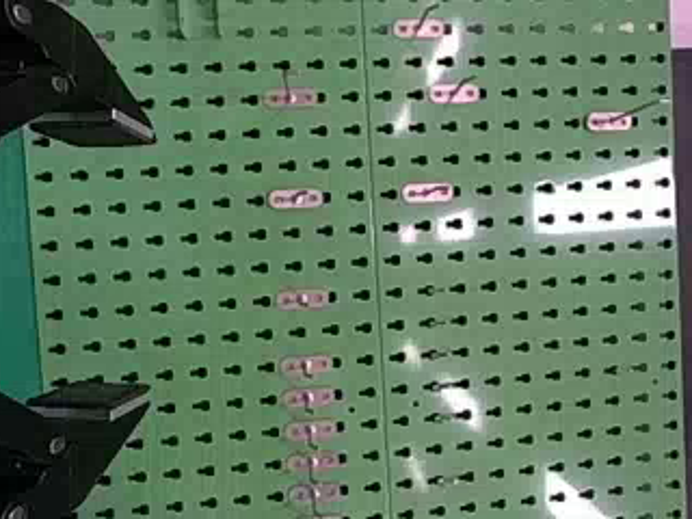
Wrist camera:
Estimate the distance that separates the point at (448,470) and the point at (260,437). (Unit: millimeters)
352

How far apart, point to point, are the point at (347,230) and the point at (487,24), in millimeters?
449

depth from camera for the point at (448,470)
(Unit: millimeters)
857

